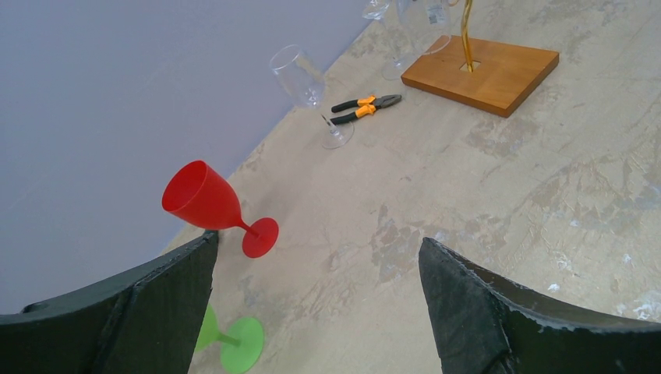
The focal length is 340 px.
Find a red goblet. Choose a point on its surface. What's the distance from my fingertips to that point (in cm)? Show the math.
Where the fingertips would meet: at (317, 245), depth ≈ 14.8 cm
Red goblet: at (200, 199), depth ≈ 43.1 cm
Ahead = object depth − fingertip depth = 43.1 − 14.8 = 28.3 cm
Right of the fingertips ≈ -16.6 cm
Down from the fingertips ≈ -1.2 cm
Straight-line distance = √(ahead² + right² + down²) = √(28.3² + (-16.6)² + (-1.2)²) = 32.8 cm
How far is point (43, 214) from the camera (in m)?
0.541
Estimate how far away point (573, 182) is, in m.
0.383
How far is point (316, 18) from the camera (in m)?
0.721
